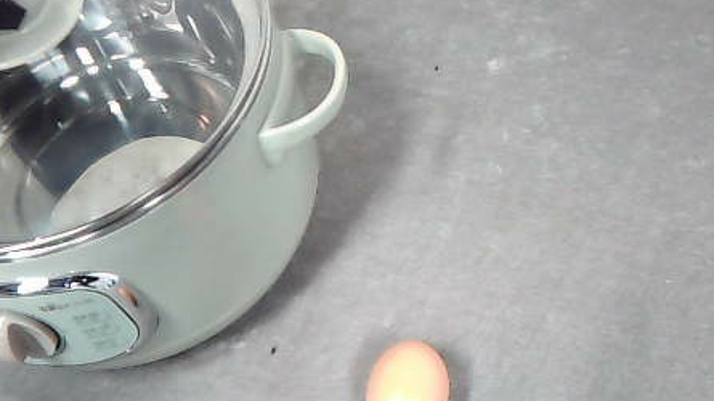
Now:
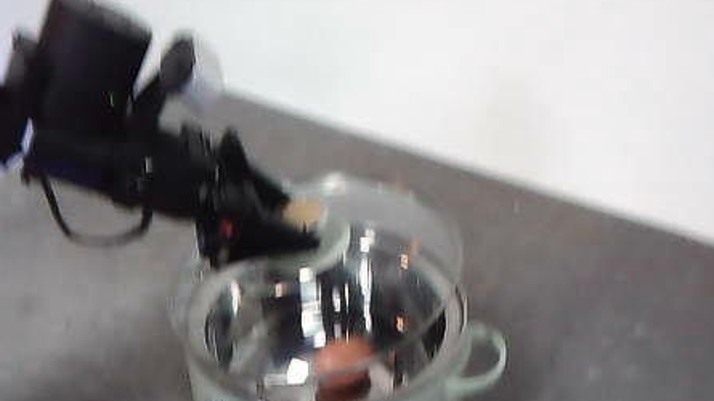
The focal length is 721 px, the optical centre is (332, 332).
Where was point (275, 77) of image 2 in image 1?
out of view
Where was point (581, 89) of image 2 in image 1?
out of view
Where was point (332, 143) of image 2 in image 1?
out of view
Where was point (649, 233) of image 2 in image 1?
out of view
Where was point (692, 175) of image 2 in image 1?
out of view
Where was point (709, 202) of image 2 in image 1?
out of view
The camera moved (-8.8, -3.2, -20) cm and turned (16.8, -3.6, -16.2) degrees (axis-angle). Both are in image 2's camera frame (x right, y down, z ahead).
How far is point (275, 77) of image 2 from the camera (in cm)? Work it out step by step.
Same point in image 1: out of view, so can't triangulate
Depth by eye ≈ 110.9 cm
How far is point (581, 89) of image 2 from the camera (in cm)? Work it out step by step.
Same point in image 1: out of view, so can't triangulate
Depth by eye ≈ 83.7 cm
